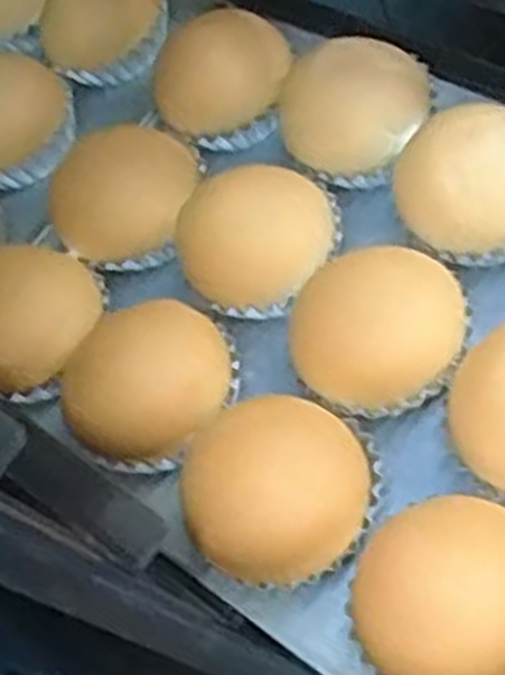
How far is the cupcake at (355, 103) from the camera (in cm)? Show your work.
Edges: (278, 112), (430, 112)
True span ≈ 9.2 cm
Span in the image = 430 − 278 = 152 px
Focal length ≈ 1010 px
Distance = focal length × true span ÷ span in the image = 1010 × 9.2 ÷ 152 = 61.1 cm
